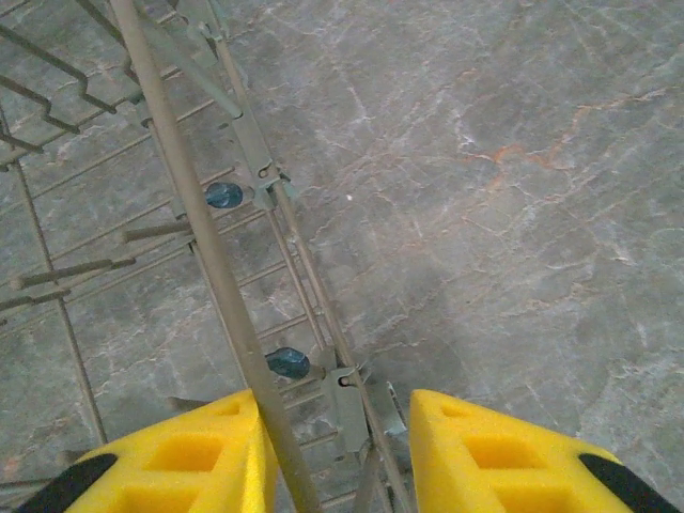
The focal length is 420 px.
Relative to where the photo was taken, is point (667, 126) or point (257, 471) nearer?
point (257, 471)

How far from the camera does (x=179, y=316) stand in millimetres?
256

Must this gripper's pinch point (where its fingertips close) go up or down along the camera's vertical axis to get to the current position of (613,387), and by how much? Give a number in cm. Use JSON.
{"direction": "down", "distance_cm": 3.4}

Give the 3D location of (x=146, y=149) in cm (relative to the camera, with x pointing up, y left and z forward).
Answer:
(6.8, 13.0, 27.0)

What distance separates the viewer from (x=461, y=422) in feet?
0.242

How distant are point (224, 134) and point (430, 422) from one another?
233 mm

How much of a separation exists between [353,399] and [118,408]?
163 millimetres

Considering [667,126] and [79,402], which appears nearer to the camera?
[667,126]

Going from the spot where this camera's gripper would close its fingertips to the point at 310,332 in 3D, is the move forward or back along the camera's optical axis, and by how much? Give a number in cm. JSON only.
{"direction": "forward", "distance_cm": 14.7}

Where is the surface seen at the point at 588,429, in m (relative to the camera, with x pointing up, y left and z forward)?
(-0.090, -0.124, 0.212)

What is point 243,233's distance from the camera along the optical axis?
0.254 meters

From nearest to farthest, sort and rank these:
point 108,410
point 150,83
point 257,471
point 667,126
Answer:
point 257,471 → point 150,83 → point 667,126 → point 108,410

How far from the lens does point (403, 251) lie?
0.236 metres

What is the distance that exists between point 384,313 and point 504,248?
75mm

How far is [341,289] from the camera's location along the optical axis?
9.47 inches

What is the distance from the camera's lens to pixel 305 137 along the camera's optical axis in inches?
9.94

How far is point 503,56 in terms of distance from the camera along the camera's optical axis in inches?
9.30

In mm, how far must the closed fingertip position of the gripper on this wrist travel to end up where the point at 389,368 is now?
143

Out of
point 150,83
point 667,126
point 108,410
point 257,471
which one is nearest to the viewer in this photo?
point 257,471

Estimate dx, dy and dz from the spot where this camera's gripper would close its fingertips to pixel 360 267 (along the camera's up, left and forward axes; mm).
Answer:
(27, -8, 146)

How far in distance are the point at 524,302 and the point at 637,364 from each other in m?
0.063

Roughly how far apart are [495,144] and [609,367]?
0.432 ft

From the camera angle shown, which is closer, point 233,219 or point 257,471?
point 257,471

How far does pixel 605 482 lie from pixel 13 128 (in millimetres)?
375

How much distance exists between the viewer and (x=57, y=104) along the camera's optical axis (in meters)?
0.286

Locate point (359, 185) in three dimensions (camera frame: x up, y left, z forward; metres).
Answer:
(0.039, -0.008, 0.244)

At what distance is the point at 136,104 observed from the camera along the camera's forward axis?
0.274 meters
